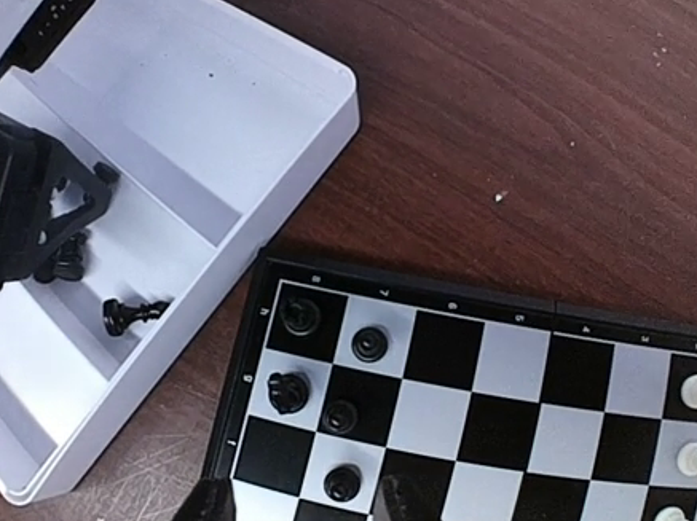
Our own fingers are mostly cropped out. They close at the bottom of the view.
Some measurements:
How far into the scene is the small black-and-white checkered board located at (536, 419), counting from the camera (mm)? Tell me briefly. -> 211 mm.
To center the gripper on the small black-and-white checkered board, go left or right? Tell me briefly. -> Pretty sure it's right.
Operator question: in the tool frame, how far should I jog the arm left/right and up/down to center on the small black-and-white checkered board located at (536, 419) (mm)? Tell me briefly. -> Move the gripper 104 mm right and 80 mm down.
